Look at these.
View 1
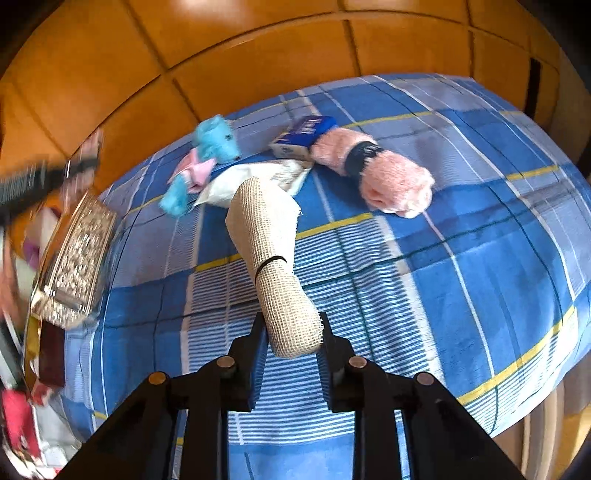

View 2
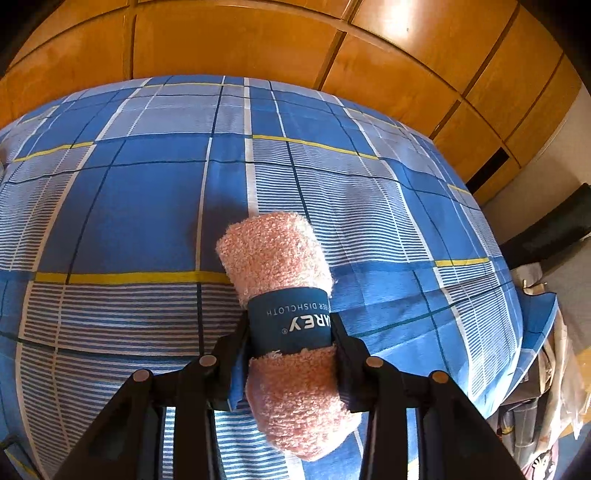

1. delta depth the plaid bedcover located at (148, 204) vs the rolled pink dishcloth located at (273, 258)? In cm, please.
~2.9 centimetres.
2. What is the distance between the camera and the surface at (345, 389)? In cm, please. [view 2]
~7.3 centimetres.
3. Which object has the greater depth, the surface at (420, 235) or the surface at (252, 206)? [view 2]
The surface at (420, 235).
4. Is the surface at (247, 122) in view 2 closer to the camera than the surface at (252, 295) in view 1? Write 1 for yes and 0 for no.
0
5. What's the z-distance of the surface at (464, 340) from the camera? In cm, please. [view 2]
~15.7 centimetres.
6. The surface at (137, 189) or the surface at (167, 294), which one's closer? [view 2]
The surface at (167, 294).
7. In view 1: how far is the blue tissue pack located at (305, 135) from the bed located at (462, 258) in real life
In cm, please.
~19.8 centimetres.
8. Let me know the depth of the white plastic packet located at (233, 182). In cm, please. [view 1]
~19.7 centimetres.
